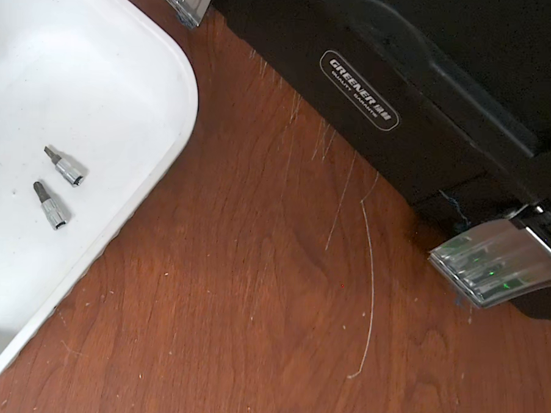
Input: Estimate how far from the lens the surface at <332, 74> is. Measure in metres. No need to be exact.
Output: The surface at <332, 74> sits about 0.27 m away.
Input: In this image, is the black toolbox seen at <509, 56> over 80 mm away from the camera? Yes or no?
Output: Yes
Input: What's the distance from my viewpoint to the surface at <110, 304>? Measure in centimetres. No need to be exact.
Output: 25 cm, roughly.
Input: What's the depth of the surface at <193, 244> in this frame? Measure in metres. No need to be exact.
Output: It's 0.27 m away.
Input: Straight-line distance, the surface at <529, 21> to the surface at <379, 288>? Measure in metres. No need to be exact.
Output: roughly 0.17 m
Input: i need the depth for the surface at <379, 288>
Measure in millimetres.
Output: Looks like 302 mm.
